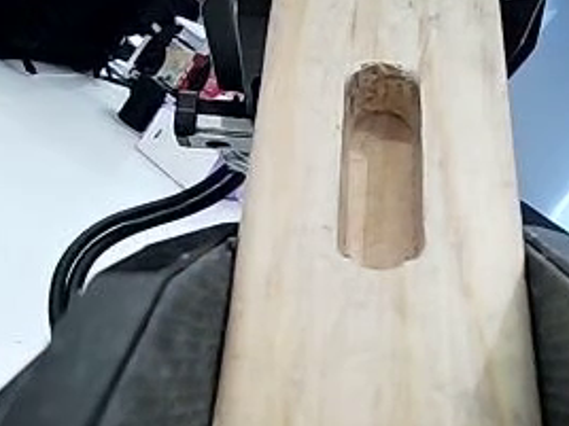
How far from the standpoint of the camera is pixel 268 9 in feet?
0.429

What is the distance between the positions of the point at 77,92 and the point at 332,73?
2.617ft

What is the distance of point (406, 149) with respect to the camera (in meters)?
0.102

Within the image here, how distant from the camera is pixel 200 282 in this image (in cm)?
8.0

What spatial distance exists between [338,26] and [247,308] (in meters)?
0.052

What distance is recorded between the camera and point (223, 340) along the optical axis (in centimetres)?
8.6

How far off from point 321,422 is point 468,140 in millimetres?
46

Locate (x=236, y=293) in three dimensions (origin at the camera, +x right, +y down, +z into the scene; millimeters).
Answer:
(-6, 11, 87)

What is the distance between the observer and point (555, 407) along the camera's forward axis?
70mm

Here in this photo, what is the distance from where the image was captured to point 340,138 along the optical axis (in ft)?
0.318

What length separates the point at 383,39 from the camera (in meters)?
0.107

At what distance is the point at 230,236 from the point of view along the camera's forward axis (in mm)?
94

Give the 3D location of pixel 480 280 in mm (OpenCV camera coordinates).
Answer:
(26, 9, 81)

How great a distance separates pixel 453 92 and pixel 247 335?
0.050 meters

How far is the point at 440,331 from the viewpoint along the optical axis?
7.9 cm

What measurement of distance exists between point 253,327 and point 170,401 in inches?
0.65

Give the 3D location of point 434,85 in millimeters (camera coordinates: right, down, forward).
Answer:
(24, -21, 100)
